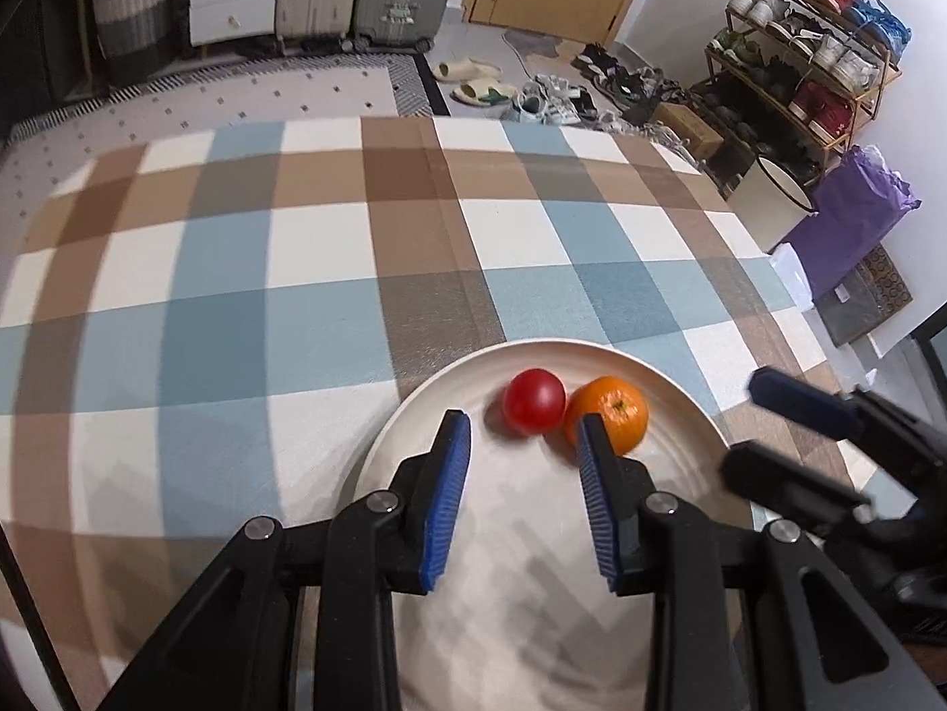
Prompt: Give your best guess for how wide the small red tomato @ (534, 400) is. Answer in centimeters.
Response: I'd estimate 3.4 cm.

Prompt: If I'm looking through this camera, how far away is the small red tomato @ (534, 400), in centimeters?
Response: The small red tomato @ (534, 400) sits about 20.9 cm away.

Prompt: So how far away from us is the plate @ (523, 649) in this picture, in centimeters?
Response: The depth is 15.6 cm.

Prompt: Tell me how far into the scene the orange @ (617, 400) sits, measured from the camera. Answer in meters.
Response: Somewhere near 0.213 m.

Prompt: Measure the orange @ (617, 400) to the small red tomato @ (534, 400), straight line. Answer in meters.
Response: Straight line: 0.044 m.

